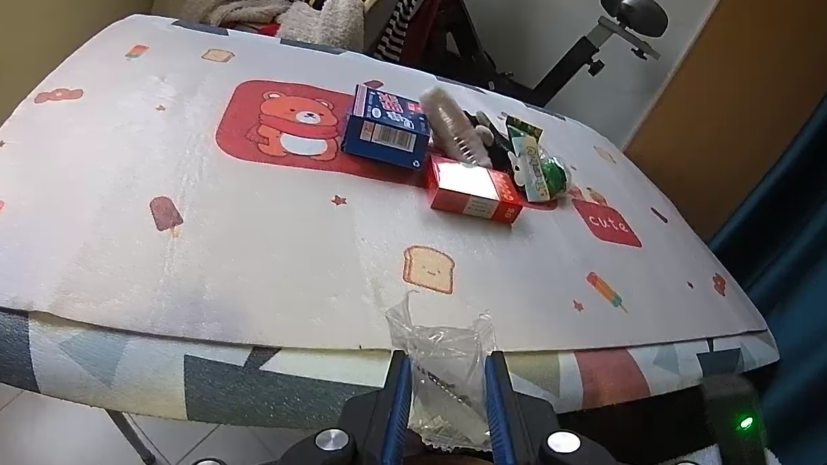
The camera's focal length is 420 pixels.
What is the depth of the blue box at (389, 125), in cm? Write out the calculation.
Real span ≈ 8.2 cm
Edges: (348, 114), (431, 136)
Span in the image = sqrt((431 - 348)^2 + (136 - 114)^2) = 86 px
Depth = focal length * real span / span in the image = 420 * 8.2 / 86 = 40.0 cm
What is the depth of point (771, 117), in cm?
63.6
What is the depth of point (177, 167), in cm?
28.6
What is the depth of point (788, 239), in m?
0.653
